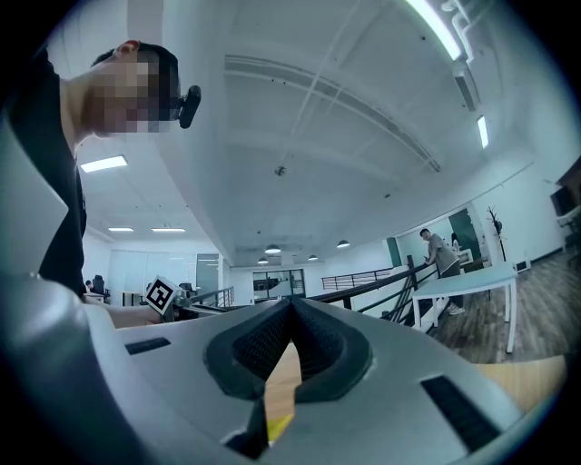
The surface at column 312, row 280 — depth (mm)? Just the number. 8069
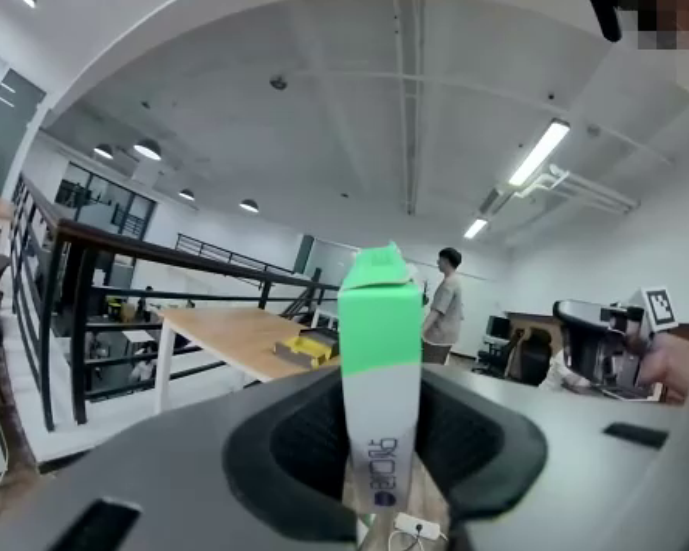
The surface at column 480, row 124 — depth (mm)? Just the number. 2273
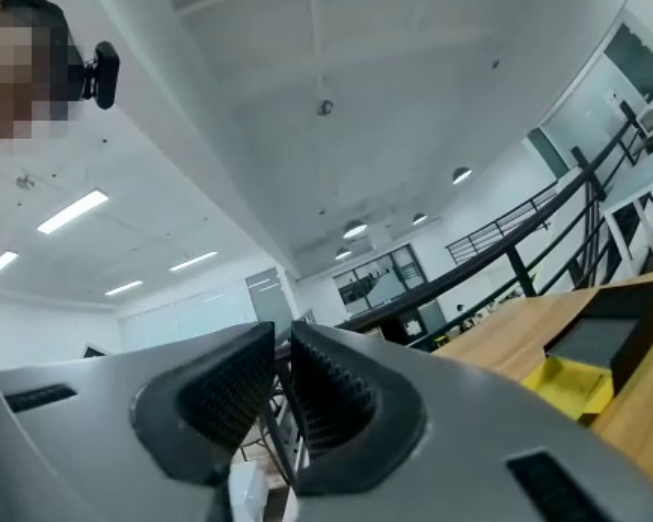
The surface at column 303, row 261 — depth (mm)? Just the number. 7391
